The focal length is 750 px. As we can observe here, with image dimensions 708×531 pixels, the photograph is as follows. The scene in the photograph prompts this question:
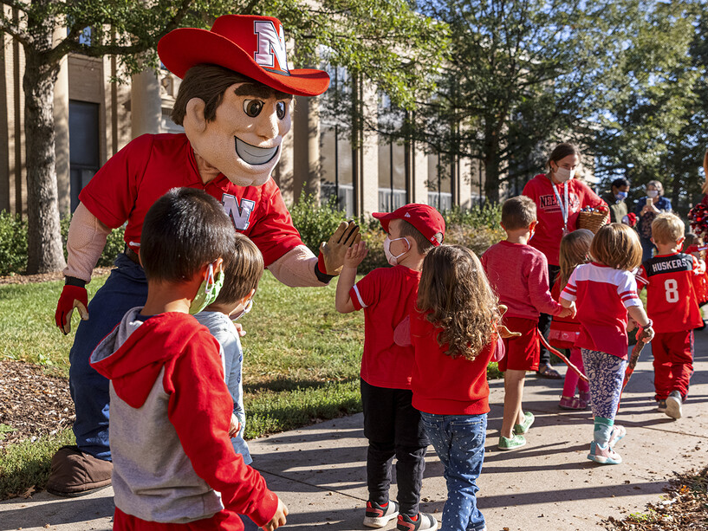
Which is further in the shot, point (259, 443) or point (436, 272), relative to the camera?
point (259, 443)

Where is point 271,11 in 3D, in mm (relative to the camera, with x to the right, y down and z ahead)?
(-1501, -4632, 13623)

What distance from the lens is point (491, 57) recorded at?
23.6 m

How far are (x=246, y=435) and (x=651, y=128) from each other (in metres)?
24.5

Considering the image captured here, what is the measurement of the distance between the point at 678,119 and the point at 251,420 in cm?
2629

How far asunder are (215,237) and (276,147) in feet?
4.94

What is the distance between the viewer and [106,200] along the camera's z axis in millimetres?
3488

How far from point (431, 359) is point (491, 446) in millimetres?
1758

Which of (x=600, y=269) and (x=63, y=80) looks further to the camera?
(x=63, y=80)

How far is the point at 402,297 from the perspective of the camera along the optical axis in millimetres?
3458

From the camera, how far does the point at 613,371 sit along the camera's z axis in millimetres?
4522

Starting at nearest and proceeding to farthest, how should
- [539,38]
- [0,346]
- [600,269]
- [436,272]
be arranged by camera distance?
[436,272], [600,269], [0,346], [539,38]

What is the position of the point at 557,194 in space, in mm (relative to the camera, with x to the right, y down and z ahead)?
(1695, -591, 6181)

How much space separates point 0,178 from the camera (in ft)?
60.4

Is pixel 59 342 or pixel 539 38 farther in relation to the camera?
pixel 539 38

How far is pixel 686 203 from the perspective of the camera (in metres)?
35.6

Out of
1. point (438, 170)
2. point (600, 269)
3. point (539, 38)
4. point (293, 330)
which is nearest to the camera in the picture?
point (600, 269)

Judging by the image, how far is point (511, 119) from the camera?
2451 centimetres

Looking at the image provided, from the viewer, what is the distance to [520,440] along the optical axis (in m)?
4.68

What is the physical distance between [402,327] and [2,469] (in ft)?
7.62

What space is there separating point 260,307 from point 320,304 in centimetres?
84

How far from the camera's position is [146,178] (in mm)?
3451

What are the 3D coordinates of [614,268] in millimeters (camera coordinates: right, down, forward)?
(1643, 16, 4674)
